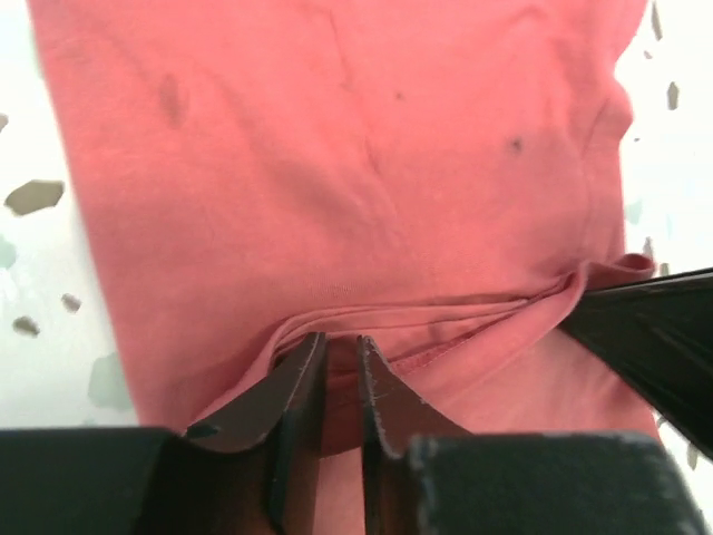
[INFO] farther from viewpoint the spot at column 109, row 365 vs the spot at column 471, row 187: The spot at column 471, row 187
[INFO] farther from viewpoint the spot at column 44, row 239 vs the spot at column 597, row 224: The spot at column 597, row 224
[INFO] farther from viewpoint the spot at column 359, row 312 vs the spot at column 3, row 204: The spot at column 359, row 312
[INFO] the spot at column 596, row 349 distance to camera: 7.0 inches
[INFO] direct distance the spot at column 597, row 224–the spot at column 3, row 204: 9.4 inches
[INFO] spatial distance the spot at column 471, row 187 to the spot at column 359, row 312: 2.9 inches
